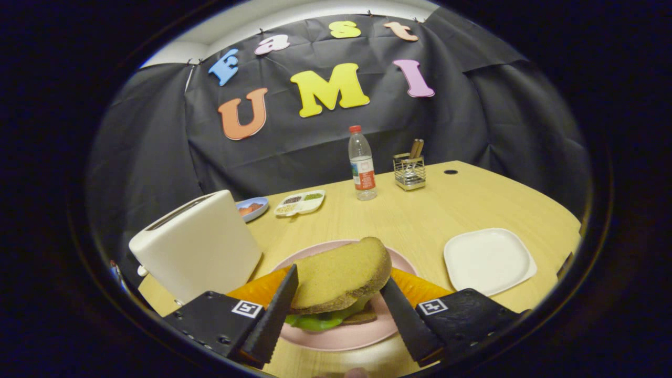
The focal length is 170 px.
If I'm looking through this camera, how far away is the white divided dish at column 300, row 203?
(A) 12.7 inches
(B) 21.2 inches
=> (B)
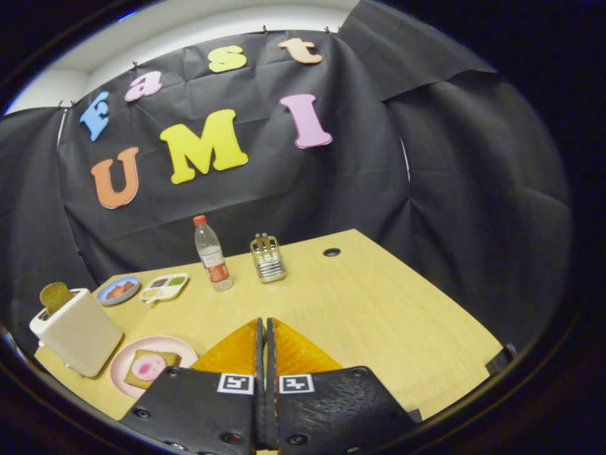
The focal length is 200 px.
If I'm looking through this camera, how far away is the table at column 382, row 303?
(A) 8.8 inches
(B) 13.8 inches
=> (B)
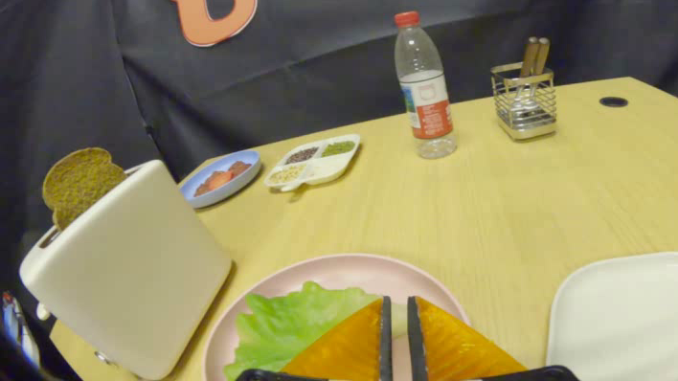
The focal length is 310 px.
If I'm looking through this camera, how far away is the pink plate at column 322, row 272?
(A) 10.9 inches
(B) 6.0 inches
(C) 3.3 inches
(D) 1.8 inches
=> (A)
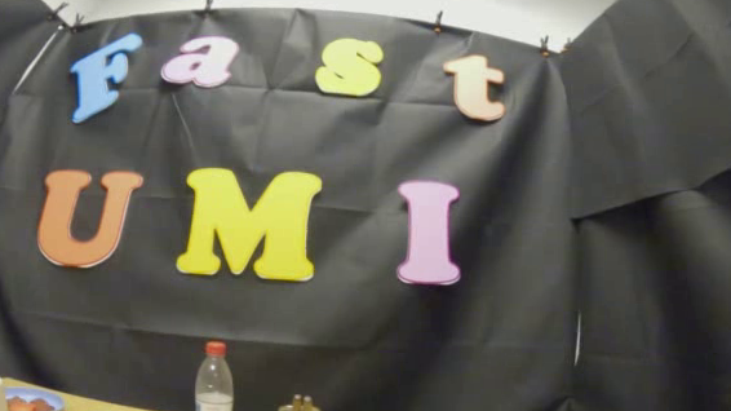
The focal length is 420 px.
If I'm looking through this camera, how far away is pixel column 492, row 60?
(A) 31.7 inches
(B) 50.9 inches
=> (B)
